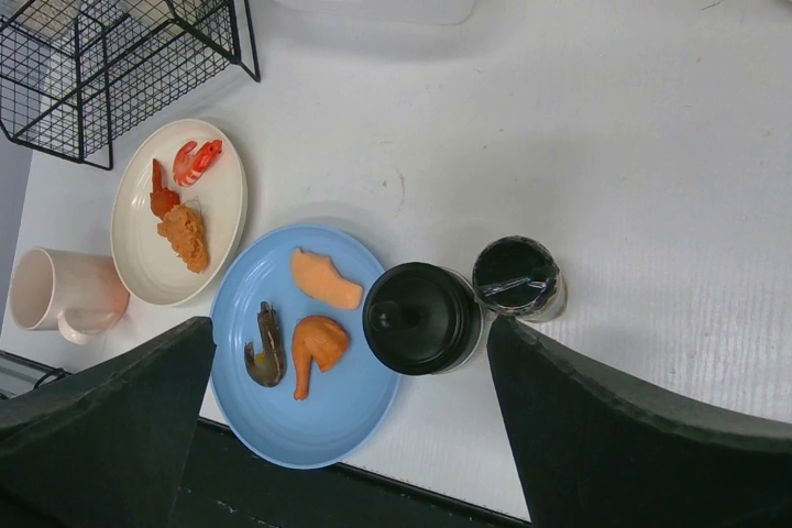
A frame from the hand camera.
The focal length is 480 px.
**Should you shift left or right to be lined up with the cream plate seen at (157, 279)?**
left

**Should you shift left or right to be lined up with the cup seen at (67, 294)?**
left

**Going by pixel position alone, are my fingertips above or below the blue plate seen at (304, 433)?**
above

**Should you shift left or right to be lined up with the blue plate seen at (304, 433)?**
left

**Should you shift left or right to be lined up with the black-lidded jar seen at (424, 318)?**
right

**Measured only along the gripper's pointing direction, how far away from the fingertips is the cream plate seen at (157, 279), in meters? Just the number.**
0.238

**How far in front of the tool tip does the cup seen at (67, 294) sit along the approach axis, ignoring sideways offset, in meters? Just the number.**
0.204

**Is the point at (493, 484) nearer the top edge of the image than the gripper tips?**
no

